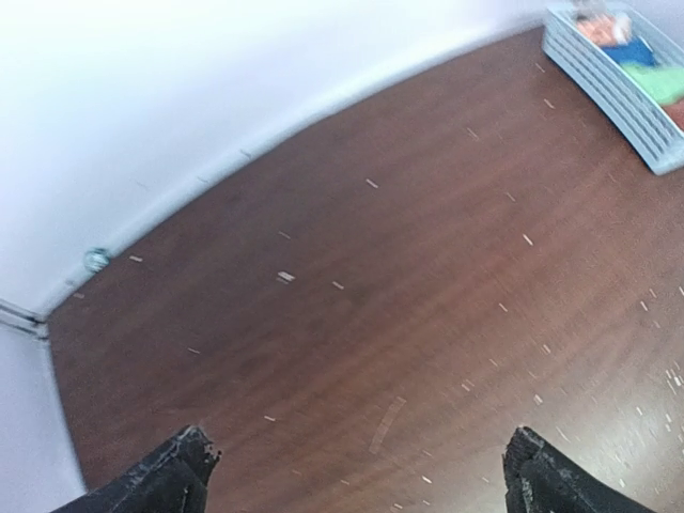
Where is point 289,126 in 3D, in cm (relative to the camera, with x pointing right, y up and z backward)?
(-8.2, 18.7, -45.0)

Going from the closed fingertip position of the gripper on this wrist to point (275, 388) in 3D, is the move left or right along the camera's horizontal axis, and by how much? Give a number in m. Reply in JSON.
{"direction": "left", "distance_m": 0.072}

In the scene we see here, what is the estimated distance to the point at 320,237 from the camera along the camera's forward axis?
374mm

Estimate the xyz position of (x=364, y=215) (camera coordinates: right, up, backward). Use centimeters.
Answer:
(1.5, 5.5, -37.6)

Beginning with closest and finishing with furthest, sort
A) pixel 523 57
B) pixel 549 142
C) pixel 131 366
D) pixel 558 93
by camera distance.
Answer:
1. pixel 131 366
2. pixel 549 142
3. pixel 558 93
4. pixel 523 57

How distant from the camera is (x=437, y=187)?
37.6 centimetres

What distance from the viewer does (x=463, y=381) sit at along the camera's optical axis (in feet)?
0.975

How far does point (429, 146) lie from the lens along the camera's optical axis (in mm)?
399

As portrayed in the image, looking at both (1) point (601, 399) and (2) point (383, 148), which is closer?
(1) point (601, 399)

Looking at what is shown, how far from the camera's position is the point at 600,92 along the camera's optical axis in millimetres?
378

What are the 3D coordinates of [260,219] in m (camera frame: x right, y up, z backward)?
(-0.102, 0.054, -0.395)

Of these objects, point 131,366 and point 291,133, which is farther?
point 291,133

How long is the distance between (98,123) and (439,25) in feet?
1.585

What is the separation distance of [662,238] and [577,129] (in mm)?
176

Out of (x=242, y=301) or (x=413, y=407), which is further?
(x=242, y=301)

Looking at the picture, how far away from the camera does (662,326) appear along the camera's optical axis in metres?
0.276

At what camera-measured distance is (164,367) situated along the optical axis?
344mm

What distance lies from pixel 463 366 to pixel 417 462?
0.095 m

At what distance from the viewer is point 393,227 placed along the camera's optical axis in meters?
0.365

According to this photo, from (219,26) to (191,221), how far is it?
233 millimetres

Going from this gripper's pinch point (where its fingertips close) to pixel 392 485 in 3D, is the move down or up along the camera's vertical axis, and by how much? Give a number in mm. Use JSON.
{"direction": "down", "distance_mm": 136}

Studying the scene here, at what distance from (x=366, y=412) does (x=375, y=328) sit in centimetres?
7.7

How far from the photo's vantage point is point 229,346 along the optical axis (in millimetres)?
342

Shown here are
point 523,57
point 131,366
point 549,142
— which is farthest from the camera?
point 523,57

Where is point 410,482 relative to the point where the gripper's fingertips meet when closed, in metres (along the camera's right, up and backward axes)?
(0.051, -0.132, -0.177)

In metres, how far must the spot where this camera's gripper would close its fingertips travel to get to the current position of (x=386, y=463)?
0.222

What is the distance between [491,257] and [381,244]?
0.111 metres
